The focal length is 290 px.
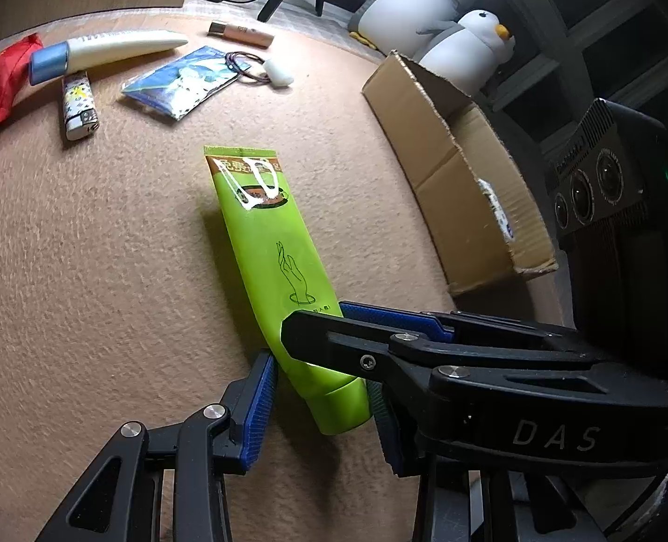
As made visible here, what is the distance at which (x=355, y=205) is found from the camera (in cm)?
20.4

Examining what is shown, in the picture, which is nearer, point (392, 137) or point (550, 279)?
point (392, 137)

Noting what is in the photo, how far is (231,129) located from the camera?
173mm

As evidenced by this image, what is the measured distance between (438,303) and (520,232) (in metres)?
0.19

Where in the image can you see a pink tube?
[241, 33]

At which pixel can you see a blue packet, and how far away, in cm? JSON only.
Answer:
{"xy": [181, 82], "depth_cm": 15.9}

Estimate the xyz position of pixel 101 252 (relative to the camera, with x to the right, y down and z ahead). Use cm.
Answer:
(-11.2, -1.0, 10.6)

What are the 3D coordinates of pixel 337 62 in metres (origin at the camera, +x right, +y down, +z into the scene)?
(0.007, -0.267, 0.298)

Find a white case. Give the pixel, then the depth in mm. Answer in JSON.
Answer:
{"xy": [279, 73], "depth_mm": 209}

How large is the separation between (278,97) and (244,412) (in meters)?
0.24

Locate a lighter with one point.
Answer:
[78, 108]

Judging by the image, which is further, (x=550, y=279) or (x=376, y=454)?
(x=550, y=279)

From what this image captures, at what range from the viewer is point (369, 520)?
0.393ft

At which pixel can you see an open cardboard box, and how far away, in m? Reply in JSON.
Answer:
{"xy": [456, 173], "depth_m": 0.204}

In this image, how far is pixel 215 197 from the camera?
5.89 inches

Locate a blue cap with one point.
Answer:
(49, 64)

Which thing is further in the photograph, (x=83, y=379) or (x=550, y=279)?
(x=550, y=279)

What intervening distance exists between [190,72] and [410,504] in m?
0.35

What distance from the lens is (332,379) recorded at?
0.352ft

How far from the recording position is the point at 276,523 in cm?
9.8

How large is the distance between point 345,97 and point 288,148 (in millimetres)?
128

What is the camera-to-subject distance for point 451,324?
129mm

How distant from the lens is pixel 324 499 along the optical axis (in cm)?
11.5
